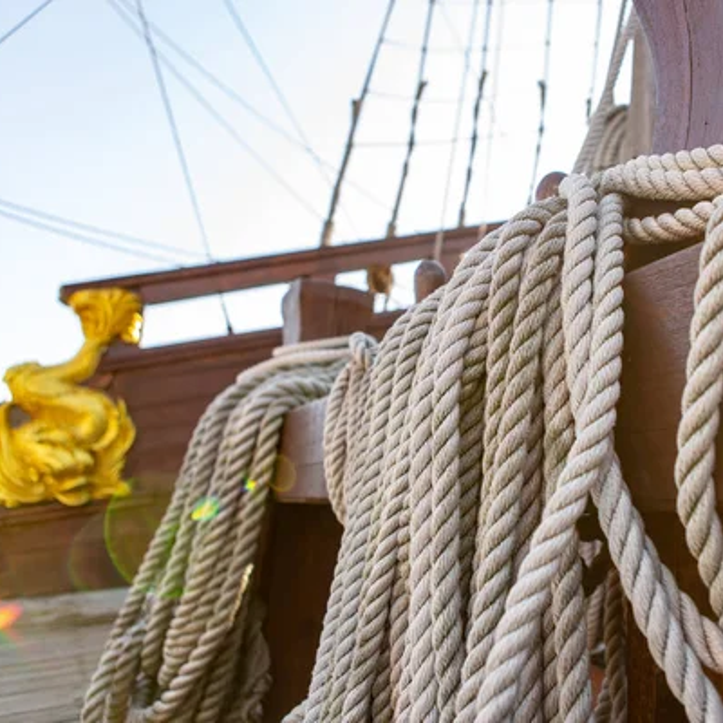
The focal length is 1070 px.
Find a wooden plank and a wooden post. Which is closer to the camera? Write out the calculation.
Wooden plank: at (284, 268), depth ~ 337.1 cm
Wooden post: at (300, 525), depth ~ 230.0 cm
Depths: 230.0 < 337.1
Answer: wooden post
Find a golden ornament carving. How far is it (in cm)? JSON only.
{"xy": [65, 416], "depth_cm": 300.2}
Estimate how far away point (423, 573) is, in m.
1.420
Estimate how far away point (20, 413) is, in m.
2.988
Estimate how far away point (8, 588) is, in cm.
293.1
